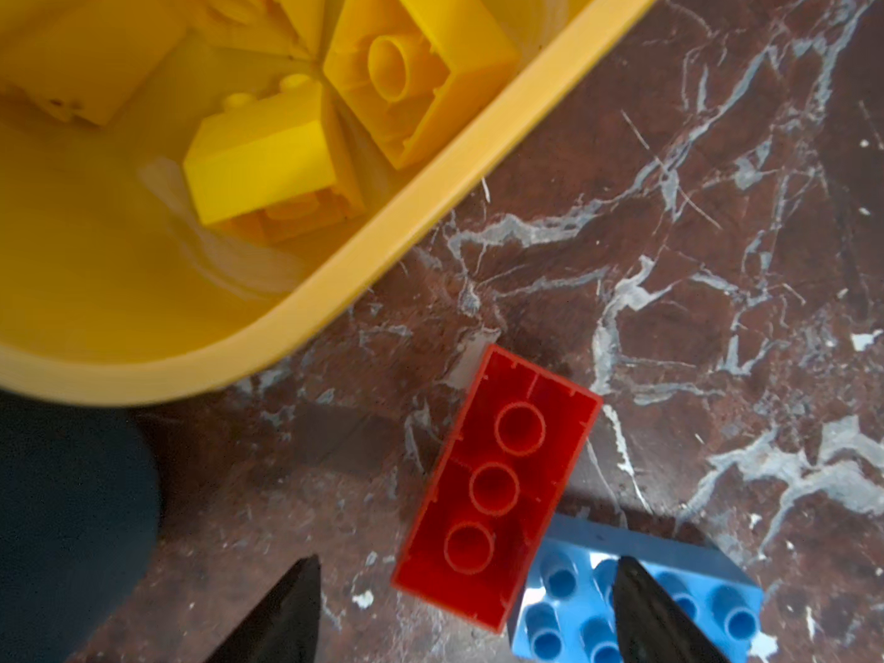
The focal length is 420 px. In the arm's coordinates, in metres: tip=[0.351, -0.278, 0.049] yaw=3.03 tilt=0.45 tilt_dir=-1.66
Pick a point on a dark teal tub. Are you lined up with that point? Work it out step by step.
Dark teal tub: pixel (28, 489)
Spot straight below the gripper: (462, 551)
Gap right in the picture ≈ -0.085 m
Gap up in the picture ≈ 0.025 m
Picture right, in the arm's axes = (cos(yaw), sin(yaw)) = (cos(3.03), sin(3.03)) = (-0.994, 0.111)
Picture up, in the arm's axes = (-sin(yaw), cos(yaw)) = (-0.111, -0.994)
Move = gap right × picture right + gap up × picture up = -0.085 × (-0.994, 0.111) + 0.025 × (-0.111, -0.994) = (0.082, -0.034) m
Goal = tip + move = (0.351, -0.278) + (0.082, -0.034) = (0.433, -0.312) m
Distance to move = √(0.082² + (-0.034)²) = 0.089 m
Lined up (within 0.02 m)? 0.089 ≥ 0.02, so no
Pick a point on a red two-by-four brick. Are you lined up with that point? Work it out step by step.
Red two-by-four brick: pixel (495, 483)
Spot straight below the gripper: (462, 551)
Gap right in the picture ≈ 0.009 m
Gap up in the picture ≈ 0.016 m
Picture right, in the arm's axes = (cos(yaw), sin(yaw)) = (cos(3.03), sin(3.03)) = (-0.994, 0.111)
Picture up, in the arm's axes = (-sin(yaw), cos(yaw)) = (-0.111, -0.994)
Move = gap right × picture right + gap up × picture up = 0.009 × (-0.994, 0.111) + 0.016 × (-0.111, -0.994) = (-0.011, -0.015) m
Goal = tip + move = (0.351, -0.278) + (-0.011, -0.015) = (0.340, -0.293) m
Distance to move = √((-0.011)² + (-0.015)²) = 0.019 m
Lined up (within 0.02 m)? 0.019 < 0.02, so yes
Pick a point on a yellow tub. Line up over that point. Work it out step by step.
Yellow tub: pixel (453, 162)
Spot straight below the gripper: (462, 551)
Gap right in the picture ≈ 0.000 m
Gap up in the picture ≈ 0.075 m
Picture right, in the arm's axes = (cos(yaw), sin(yaw)) = (cos(3.03), sin(3.03)) = (-0.994, 0.111)
Picture up, in the arm's axes = (-sin(yaw), cos(yaw)) = (-0.111, -0.994)
Move = gap right × picture right + gap up × picture up = 0.000 × (-0.994, 0.111) + 0.075 × (-0.111, -0.994) = (-0.008, -0.075) m
Goal = tip + move = (0.351, -0.278) + (-0.008, -0.075) = (0.343, -0.353) m
Distance to move = √((-0.008)² + (-0.075)²) = 0.075 m
Lined up already (within 0.02 m)? 0.075 ≥ 0.02, so no
